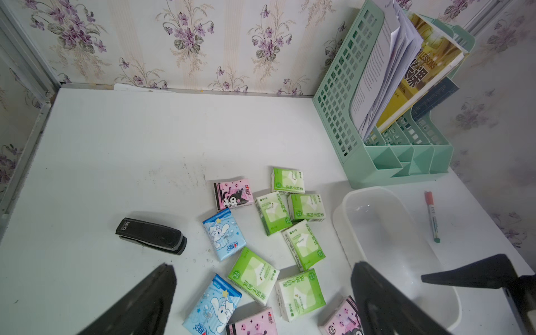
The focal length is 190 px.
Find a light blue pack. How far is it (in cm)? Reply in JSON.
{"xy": [207, 320], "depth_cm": 27.4}
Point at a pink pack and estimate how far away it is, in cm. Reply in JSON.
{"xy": [233, 193], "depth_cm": 37.9}
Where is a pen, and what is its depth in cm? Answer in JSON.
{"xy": [428, 197], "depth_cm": 53.8}
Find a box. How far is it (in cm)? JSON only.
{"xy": [300, 239], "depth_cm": 37.2}
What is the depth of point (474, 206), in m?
0.573
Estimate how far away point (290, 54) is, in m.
0.566
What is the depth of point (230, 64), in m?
0.546
